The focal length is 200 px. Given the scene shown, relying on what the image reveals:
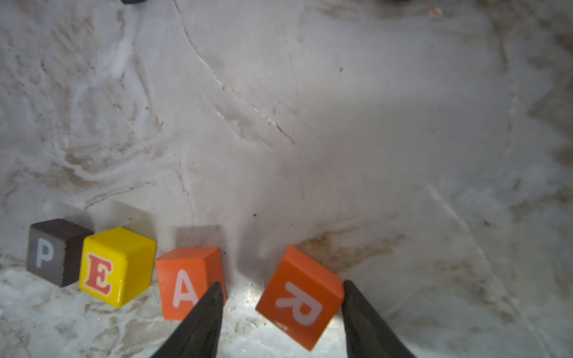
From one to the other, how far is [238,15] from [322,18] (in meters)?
0.043

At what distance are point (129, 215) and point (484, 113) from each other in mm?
186

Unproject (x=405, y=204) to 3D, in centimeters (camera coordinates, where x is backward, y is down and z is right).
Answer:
(-8.9, 1.1, 5.5)

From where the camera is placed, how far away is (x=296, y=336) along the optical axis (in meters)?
0.085

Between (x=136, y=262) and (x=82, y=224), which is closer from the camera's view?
(x=136, y=262)

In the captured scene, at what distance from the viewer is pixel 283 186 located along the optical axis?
0.101 metres

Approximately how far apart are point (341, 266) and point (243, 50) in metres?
0.111

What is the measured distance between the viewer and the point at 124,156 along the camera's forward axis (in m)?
0.121

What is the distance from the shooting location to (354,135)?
9.3cm

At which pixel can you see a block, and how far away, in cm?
(186, 285), 9.9 cm

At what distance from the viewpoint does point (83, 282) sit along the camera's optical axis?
108 millimetres

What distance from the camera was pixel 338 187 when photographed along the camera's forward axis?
0.313ft

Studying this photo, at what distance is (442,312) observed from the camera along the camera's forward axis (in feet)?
0.290

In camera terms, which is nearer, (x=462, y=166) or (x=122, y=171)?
(x=462, y=166)

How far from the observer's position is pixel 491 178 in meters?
0.082

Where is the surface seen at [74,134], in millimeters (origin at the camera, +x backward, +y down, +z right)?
(-129, -26, -134)

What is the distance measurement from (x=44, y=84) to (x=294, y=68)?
167mm
